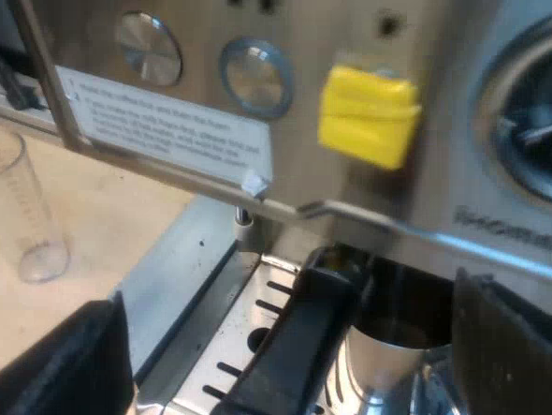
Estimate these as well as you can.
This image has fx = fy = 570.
Operator: How far back from the lens is the drip tray @ (254, 310)? [cm]
Robot: 35.7 centimeters
Operator: Please determine how far apart the holder @ (319, 299) and the drip tray @ (254, 310) are. [cm]
Robot: 17.5 centimeters
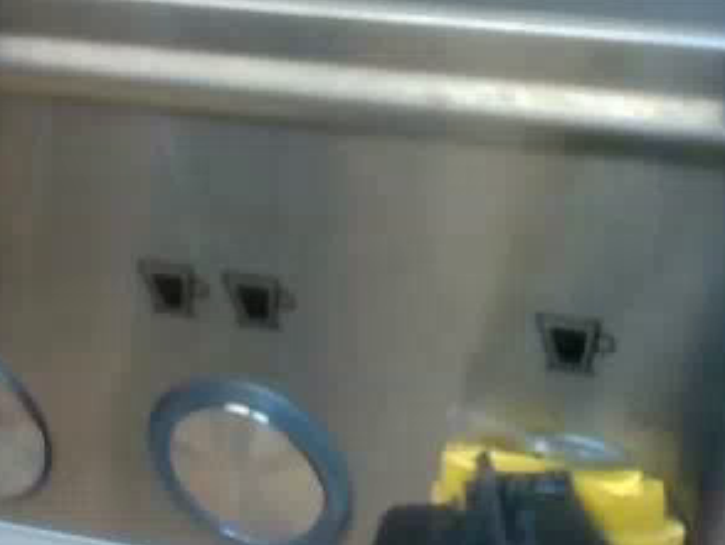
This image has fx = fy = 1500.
Operator: How far back from the lens is the round button @ (245, 467)? [cm]
Robot: 13.8 centimeters
Operator: Please determine how far apart the spot at (385, 122) and the round button @ (245, 467) are. [cm]
Robot: 4.1 centimeters
